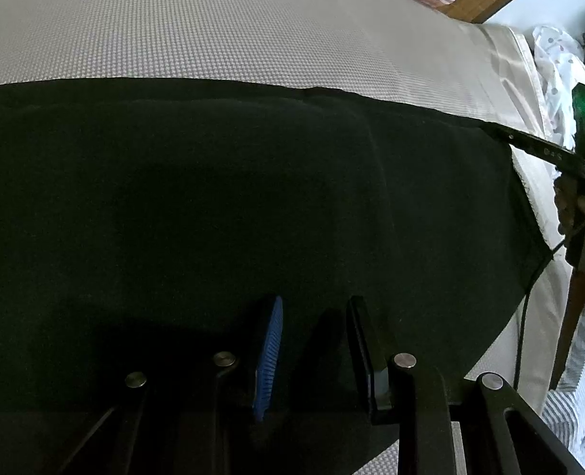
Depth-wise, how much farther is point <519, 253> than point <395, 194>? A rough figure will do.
That's about 0.06m.

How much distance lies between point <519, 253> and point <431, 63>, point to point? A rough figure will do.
Roughly 0.24m.

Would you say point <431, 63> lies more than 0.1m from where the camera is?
yes

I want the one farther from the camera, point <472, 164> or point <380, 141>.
Point <472, 164> lies farther out.

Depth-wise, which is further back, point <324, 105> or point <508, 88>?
It's point <508, 88>.

